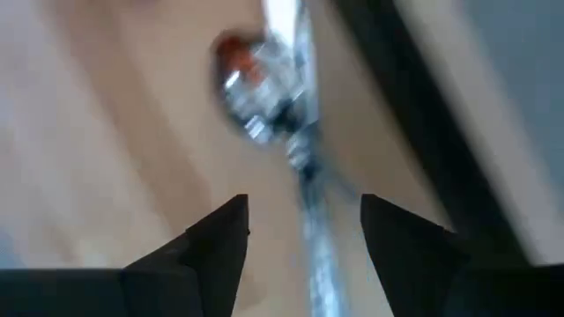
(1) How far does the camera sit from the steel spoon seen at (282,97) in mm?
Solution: 136
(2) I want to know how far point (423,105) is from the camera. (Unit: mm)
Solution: 127
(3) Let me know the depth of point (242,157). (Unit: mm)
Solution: 139
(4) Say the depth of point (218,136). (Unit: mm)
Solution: 140
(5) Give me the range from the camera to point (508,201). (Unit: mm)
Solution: 125
